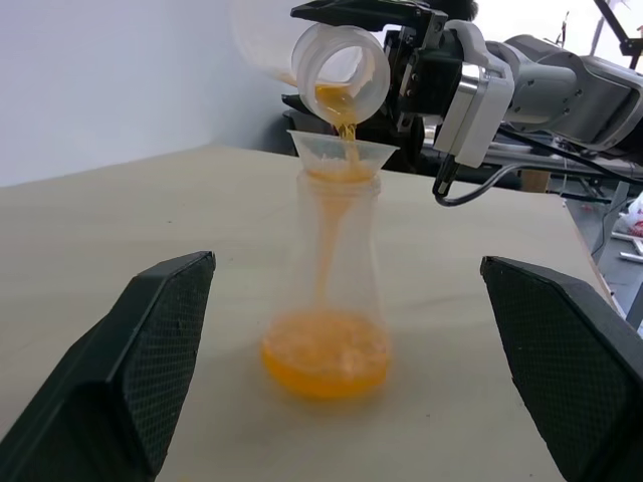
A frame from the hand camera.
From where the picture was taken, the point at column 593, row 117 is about 290 mm away.
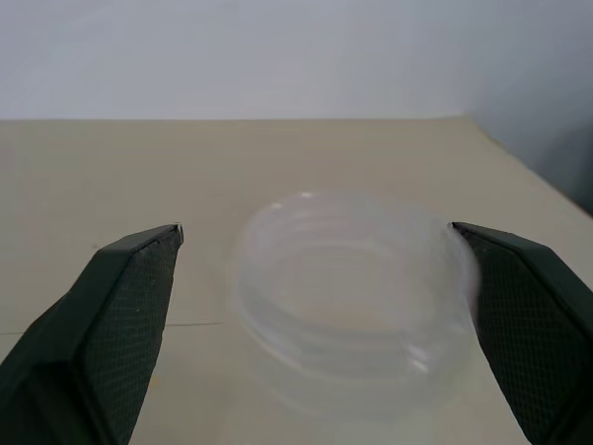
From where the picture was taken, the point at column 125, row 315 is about 68 mm away.
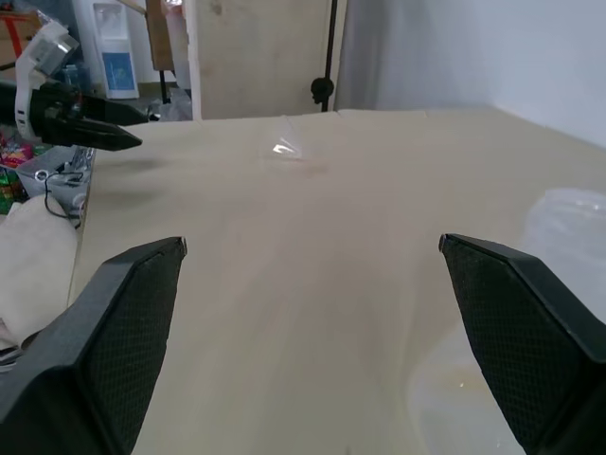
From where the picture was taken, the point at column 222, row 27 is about 820 mm away.
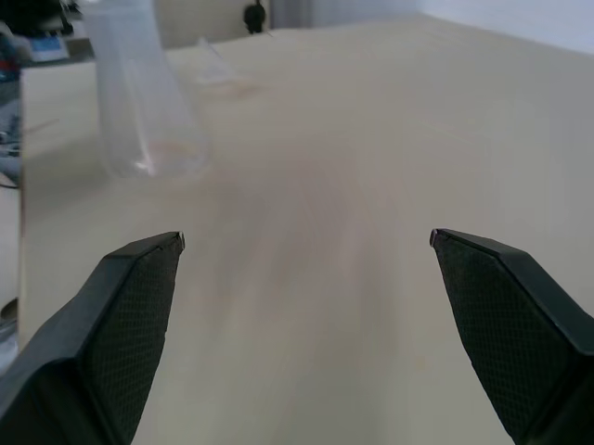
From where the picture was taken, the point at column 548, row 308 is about 61 mm away.
